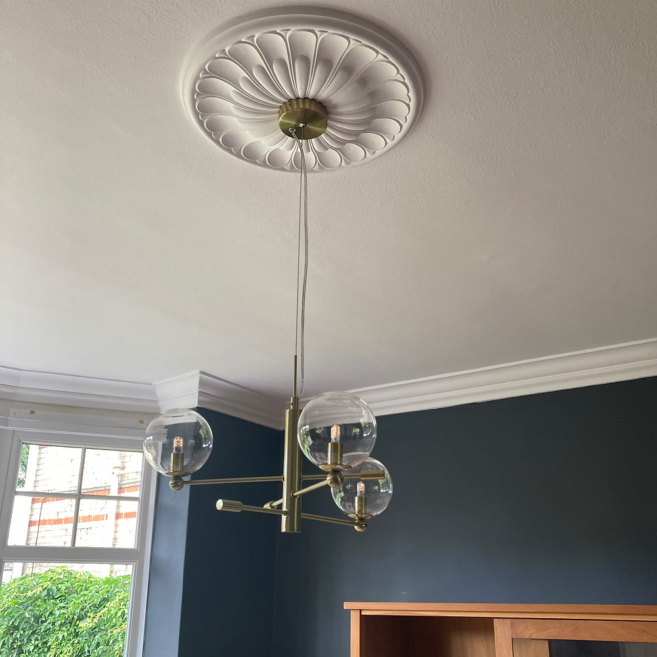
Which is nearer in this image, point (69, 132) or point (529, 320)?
point (69, 132)

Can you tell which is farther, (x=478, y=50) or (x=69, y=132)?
(x=69, y=132)

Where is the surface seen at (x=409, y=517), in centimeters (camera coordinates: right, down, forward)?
(42, 97, 346)

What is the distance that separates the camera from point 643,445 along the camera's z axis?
9.70 feet

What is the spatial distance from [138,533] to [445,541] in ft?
5.24

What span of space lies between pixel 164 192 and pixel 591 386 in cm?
220

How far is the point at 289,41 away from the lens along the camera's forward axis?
54.3 inches

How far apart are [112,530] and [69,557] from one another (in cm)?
24

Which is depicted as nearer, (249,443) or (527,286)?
(527,286)

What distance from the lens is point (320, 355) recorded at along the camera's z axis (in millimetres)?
3184

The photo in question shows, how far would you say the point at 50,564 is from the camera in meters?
3.33

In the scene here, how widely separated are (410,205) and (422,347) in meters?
1.21

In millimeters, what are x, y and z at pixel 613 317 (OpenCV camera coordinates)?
(1141, -46, 2695)

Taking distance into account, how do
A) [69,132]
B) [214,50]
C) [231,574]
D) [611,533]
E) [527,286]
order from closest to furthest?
[214,50] → [69,132] → [527,286] → [611,533] → [231,574]

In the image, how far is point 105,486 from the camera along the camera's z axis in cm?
358

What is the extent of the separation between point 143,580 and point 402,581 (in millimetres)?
1322

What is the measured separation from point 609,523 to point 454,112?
6.99ft

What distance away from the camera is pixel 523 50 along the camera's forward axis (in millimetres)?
1414

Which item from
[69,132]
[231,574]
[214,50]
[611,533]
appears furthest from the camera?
[231,574]

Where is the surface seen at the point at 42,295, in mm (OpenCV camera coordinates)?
(-1096, -125, 2578)

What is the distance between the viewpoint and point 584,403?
3.15 meters

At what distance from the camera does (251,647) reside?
3527 millimetres

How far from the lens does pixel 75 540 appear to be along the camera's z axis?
3.40 meters
